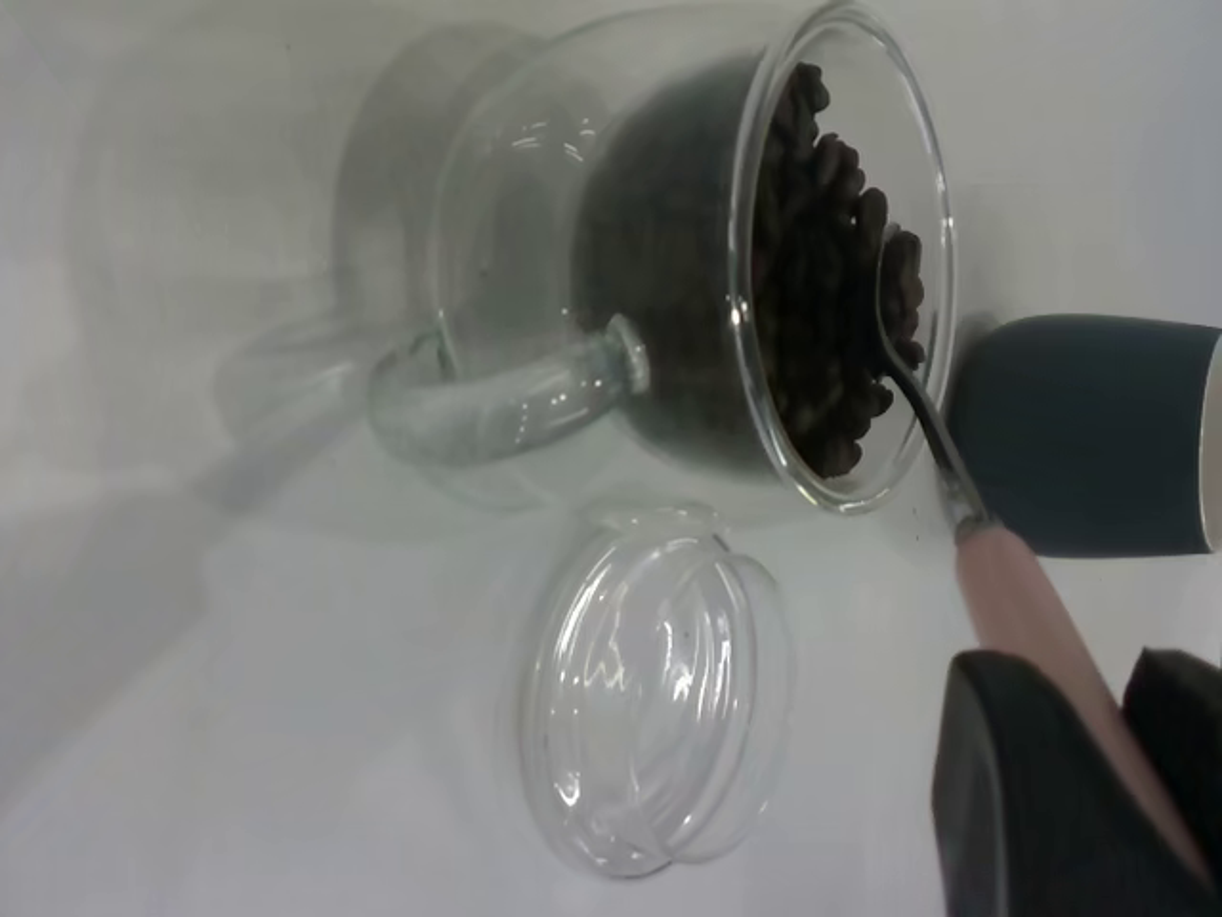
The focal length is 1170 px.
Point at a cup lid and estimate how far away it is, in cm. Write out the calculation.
Location: (659, 679)
Edge pixels: (629, 875), (685, 509)
Span in pixels = √((685 − 629)² + (875 − 509)²) = 370 px
True span ≈ 9.5 cm
Depth = focal length × true span / span in pixels = 1170 × 9.5 / 370 = 30.0 cm
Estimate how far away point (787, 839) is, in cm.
36.9
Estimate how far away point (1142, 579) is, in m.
0.689
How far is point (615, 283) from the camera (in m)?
0.193
